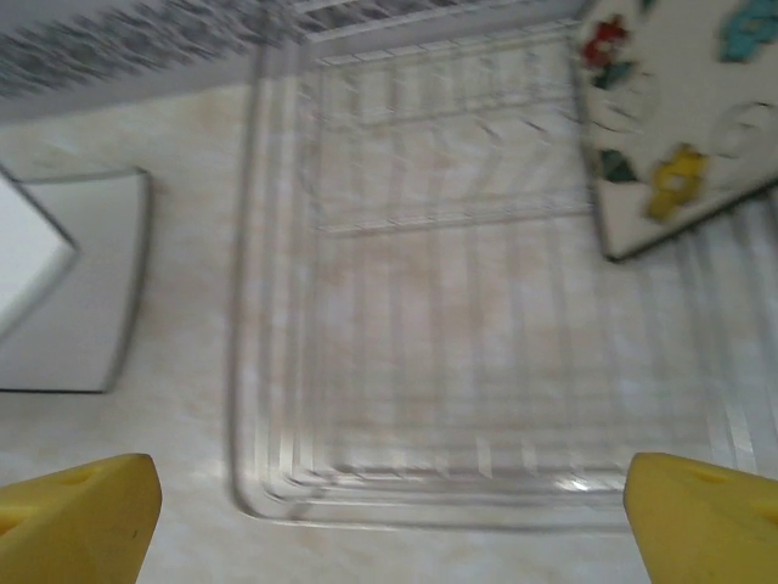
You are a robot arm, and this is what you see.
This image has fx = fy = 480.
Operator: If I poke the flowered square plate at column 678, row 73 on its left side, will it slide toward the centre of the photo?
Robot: No.
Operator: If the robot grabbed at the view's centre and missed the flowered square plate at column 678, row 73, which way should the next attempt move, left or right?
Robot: Right.
